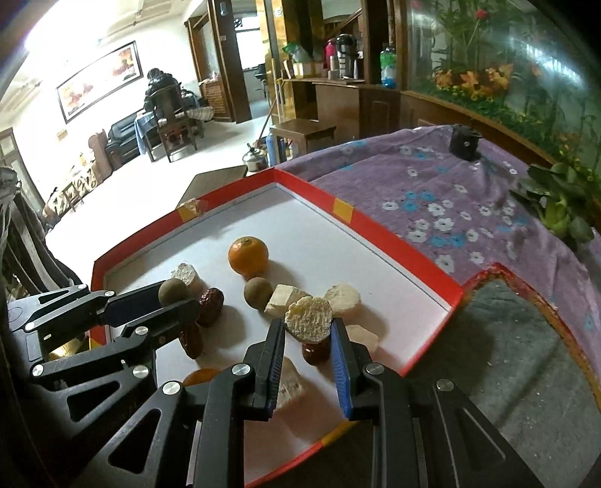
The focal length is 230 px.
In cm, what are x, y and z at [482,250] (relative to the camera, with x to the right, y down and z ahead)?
(19.9, -1.9, 20.1)

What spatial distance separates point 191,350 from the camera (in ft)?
0.453

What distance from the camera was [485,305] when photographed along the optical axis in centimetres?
15.5

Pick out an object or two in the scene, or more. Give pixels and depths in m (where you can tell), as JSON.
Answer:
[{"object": "purple flowered tablecloth", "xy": [432, 188], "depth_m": 0.276}, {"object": "pale rough chunk", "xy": [309, 319], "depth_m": 0.116}, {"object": "tray", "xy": [374, 235], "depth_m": 0.198}, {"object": "grey felt mat", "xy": [526, 345]}]

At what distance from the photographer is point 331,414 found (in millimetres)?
119

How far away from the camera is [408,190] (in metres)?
0.275

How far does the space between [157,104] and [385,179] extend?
9.551ft

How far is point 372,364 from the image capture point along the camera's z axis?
7.8 cm

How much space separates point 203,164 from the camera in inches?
83.23

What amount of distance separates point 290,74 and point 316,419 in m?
2.089

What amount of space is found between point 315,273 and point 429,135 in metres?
0.448

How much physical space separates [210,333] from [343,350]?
109 millimetres

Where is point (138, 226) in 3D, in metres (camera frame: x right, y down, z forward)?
(-1.390, -0.345, 1.568)

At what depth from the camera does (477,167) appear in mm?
314

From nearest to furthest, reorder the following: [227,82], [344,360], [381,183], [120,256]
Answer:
1. [344,360]
2. [120,256]
3. [381,183]
4. [227,82]

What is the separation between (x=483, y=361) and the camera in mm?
129

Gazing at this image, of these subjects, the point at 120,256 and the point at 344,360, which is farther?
the point at 120,256

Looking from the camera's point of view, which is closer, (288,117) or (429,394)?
(429,394)
